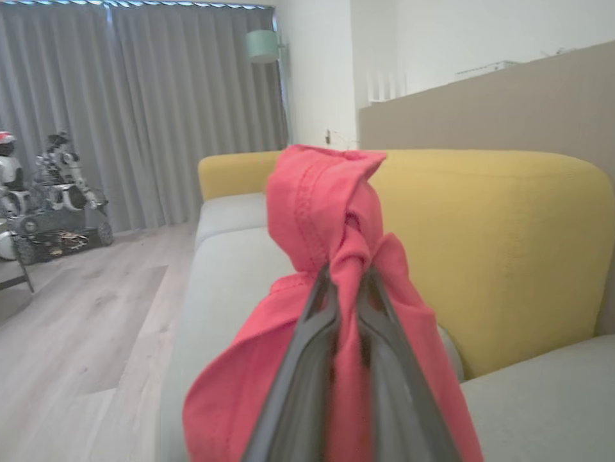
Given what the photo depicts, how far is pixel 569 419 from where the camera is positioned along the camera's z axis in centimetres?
33.3

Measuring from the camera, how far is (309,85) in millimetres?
2490

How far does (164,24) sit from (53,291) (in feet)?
8.522

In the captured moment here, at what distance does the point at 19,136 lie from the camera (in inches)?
118.32

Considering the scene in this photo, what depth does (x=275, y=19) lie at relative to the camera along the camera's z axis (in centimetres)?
333.3

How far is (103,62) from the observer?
3067 millimetres

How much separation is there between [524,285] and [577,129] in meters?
0.413

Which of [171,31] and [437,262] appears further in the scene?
[171,31]

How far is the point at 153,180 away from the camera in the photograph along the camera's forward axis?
336.9 cm

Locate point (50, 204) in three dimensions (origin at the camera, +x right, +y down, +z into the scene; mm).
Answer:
(-2128, -219, 2807)

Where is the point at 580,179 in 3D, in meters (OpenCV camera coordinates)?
(0.495, -0.096, 0.508)

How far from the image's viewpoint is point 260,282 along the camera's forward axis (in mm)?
879

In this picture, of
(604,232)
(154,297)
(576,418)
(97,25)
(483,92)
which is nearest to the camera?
(576,418)

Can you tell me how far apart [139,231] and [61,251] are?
2.400 ft

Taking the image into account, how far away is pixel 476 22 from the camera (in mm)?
1176

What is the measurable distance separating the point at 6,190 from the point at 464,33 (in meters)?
3.462

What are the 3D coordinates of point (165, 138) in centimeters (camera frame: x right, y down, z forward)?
(-140.1, -91.4, 332.4)

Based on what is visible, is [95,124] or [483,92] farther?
[95,124]

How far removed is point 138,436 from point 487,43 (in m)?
1.759

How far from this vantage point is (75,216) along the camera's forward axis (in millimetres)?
2834

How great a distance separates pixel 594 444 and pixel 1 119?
13.746 ft

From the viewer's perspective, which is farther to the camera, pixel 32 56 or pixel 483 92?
pixel 32 56

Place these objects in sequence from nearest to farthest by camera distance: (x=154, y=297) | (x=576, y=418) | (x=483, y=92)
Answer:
(x=576, y=418), (x=483, y=92), (x=154, y=297)
